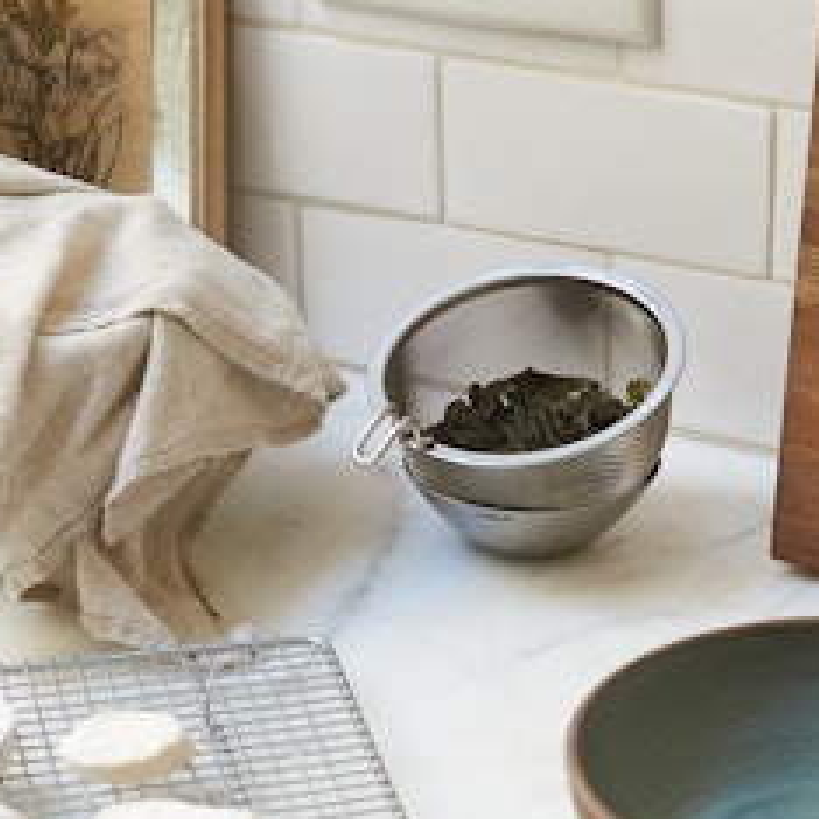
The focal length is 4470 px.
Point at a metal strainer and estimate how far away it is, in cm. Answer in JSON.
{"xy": [516, 344], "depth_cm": 175.3}
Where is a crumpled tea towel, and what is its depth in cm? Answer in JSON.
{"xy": [12, 383], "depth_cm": 160.6}
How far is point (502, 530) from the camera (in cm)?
169.8
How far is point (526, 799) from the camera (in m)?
1.550
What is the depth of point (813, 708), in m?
1.543
